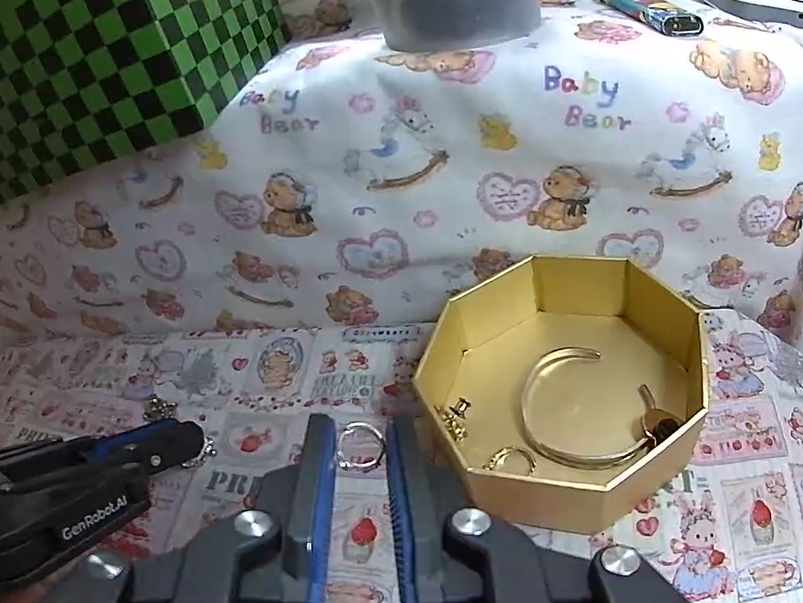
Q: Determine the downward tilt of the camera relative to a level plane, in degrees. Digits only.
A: 41
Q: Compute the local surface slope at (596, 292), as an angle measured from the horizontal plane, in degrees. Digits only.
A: 90
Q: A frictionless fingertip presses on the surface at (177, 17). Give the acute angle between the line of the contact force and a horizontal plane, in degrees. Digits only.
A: 0
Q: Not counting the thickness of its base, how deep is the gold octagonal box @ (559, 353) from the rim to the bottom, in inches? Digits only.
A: 1.5
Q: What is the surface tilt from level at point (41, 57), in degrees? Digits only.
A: 86
